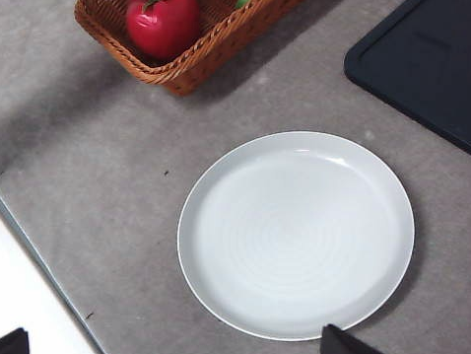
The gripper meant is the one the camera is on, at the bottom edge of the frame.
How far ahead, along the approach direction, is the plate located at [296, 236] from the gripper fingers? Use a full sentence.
Counting only the direction the gripper points, the plate located at [296, 236] is ahead of the jaw tips by 9.6in.
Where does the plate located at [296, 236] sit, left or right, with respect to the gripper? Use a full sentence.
The plate located at [296, 236] lies to the gripper's right.
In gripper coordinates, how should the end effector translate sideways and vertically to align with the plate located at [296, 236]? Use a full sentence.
To line the gripper up with the plate located at [296, 236] in its own frame, it should move 4.0in right and 2.6in down.
